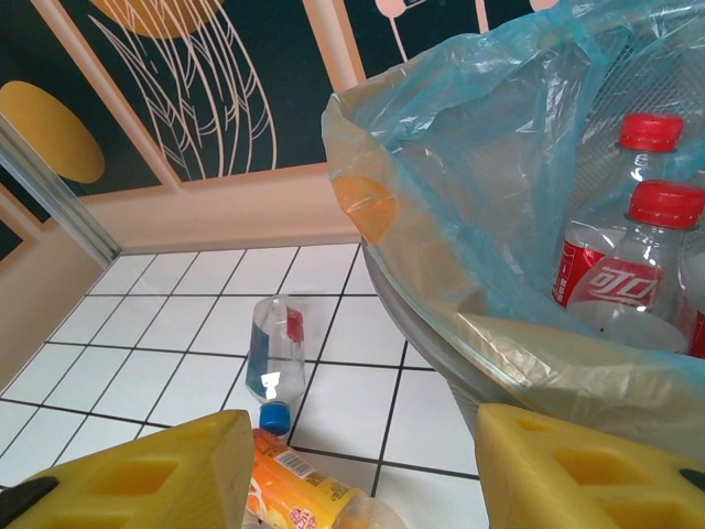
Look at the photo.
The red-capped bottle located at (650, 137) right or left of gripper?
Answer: right
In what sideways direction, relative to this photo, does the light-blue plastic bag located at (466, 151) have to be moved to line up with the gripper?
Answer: left
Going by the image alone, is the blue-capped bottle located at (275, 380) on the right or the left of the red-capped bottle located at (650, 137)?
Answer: left
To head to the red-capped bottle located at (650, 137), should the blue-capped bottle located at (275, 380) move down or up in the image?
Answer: up
